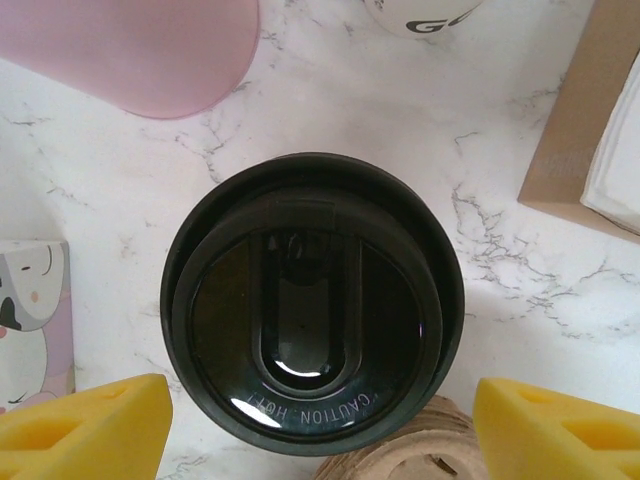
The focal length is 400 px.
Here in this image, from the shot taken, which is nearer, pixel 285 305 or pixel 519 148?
pixel 285 305

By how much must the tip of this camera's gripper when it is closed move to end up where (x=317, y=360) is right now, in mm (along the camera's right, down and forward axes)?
(-1, -5, 8)

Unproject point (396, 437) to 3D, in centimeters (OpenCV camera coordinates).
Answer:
(3.1, 7.9, 15.9)

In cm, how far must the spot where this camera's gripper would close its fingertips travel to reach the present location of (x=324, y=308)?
2.0

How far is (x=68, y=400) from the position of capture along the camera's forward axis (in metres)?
0.076

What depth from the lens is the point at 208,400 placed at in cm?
10.7

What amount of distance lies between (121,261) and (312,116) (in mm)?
138

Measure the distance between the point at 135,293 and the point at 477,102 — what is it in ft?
0.723

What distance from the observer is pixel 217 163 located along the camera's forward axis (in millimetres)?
220

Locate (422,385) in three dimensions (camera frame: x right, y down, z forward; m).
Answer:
(0.027, 0.037, 0.103)

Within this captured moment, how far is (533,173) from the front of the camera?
0.673 ft

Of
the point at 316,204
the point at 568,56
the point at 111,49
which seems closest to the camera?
the point at 316,204

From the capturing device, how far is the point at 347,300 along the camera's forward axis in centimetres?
9.8

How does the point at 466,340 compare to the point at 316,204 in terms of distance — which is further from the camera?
the point at 466,340

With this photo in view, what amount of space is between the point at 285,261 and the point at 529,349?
19.1 centimetres

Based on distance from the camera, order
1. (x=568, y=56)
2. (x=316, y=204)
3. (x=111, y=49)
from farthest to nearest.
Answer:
(x=568, y=56) > (x=111, y=49) > (x=316, y=204)

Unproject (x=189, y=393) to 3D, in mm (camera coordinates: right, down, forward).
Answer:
(-36, 42, 109)

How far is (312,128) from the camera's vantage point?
0.215 metres

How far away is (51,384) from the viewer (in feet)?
0.713

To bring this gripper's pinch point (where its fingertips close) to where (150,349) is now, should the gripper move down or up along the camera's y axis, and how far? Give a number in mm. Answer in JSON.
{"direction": "down", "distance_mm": 28}

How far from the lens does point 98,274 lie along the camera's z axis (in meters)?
0.231

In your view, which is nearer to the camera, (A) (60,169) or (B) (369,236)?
(B) (369,236)

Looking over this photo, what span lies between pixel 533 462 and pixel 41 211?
261 mm

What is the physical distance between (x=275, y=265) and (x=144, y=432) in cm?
4.6

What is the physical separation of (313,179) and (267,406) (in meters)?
0.062

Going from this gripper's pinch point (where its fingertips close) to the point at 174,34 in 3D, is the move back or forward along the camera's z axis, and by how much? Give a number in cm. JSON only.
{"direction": "forward", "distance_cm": 4.8}

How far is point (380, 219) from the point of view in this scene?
9.6 centimetres
